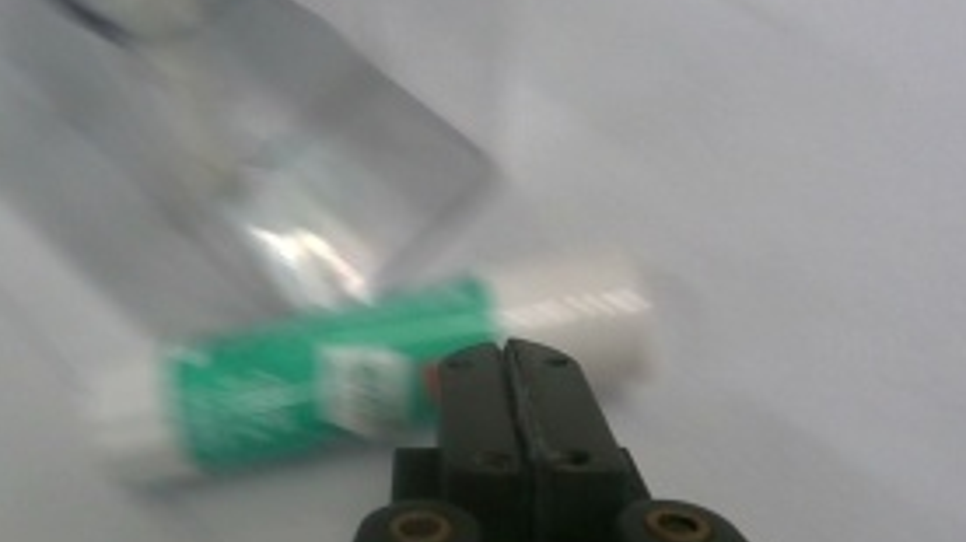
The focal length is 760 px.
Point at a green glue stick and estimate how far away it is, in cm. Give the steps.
Position in the image: (246, 396)
Edges: (97, 432), (649, 303)
Apparent size = √((649 - 97)² + (432 - 303)²) = 567 px
Physical size ≈ 10.5 cm
Distance from the camera = focal length · physical size / apparent size = 760 · 10.5 / 567 = 14.1 cm
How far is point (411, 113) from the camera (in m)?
0.172
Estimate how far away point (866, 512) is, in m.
0.136
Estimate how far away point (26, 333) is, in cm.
16.0
